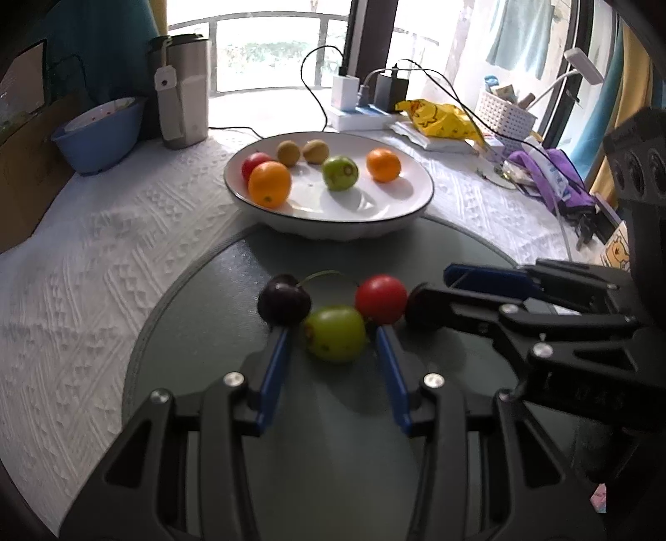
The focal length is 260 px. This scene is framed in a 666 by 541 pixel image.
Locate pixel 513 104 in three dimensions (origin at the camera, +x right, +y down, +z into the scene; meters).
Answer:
(0.320, -0.289, 0.291)

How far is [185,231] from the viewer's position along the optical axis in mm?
177

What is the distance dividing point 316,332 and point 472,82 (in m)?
2.313

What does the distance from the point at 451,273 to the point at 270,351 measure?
0.350 feet

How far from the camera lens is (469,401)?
0.228ft

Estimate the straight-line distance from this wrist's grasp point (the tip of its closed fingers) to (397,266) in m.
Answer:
0.072

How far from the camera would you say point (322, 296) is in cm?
15.1

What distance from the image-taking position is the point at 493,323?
87 mm

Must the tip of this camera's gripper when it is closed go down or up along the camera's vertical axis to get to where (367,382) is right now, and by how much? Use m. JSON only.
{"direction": "down", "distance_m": 0.023}

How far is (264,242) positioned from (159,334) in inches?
3.74

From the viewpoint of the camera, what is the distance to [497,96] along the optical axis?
1.013 ft

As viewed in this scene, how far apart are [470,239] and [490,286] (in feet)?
0.305

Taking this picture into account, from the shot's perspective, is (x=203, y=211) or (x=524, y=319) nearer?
(x=524, y=319)

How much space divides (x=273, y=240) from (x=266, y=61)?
1.869 m

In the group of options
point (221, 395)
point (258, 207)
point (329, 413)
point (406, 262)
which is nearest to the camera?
point (221, 395)

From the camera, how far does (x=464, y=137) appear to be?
1.123ft

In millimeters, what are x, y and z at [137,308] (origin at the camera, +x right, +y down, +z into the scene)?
(-125, 25, 128)

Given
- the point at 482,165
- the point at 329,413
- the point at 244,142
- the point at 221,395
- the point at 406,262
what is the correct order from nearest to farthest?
the point at 221,395 → the point at 329,413 → the point at 406,262 → the point at 244,142 → the point at 482,165

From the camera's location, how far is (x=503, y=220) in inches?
9.34

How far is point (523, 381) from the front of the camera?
0.198 ft

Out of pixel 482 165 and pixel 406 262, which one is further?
pixel 482 165

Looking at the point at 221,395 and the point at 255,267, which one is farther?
the point at 255,267

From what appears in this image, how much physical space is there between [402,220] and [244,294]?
0.108 metres

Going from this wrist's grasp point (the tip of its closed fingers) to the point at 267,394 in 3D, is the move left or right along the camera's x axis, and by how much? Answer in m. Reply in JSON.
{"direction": "left", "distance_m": 0.021}

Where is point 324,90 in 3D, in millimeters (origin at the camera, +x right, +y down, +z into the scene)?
(-48, -1305, 1542)

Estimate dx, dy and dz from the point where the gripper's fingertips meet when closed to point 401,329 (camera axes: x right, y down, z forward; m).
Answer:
(0.040, 0.000, 0.010)

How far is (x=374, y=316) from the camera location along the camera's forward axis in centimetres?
12.4
